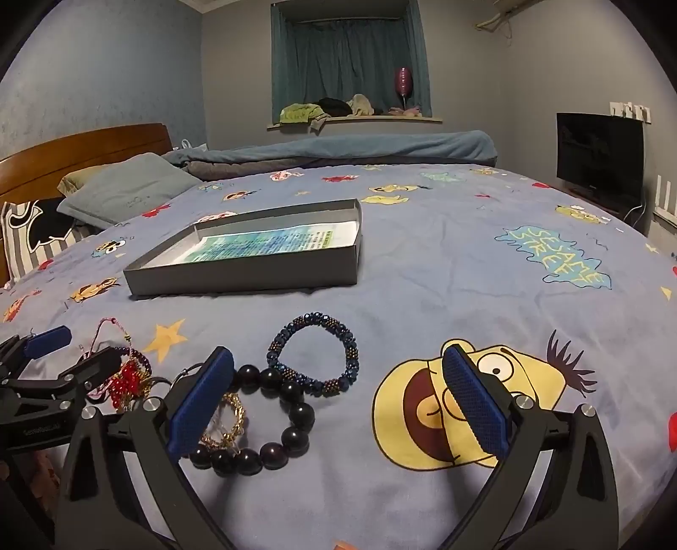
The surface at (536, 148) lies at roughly 134.6 cm from the camera.
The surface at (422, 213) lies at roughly 39.3 cm from the camera.
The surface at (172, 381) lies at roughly 15.4 cm from the camera.
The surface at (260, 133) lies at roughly 211.4 cm from the camera.
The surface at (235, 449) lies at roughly 11.0 cm from the camera.
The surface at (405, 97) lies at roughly 226.0 cm from the camera.
